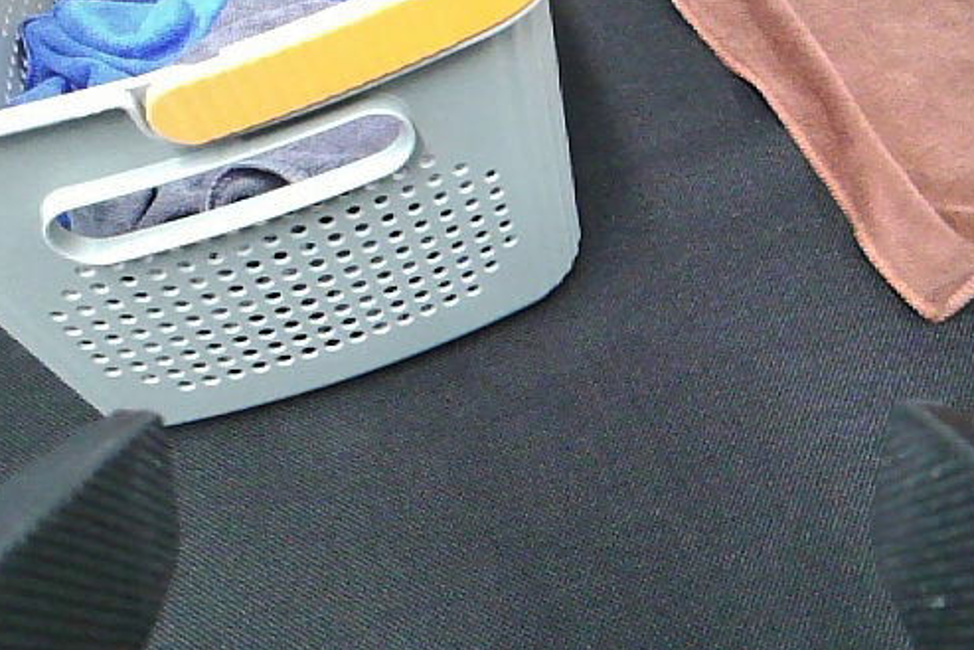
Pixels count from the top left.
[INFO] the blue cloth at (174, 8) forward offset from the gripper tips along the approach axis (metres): 0.393
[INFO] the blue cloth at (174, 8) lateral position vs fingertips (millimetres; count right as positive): -168
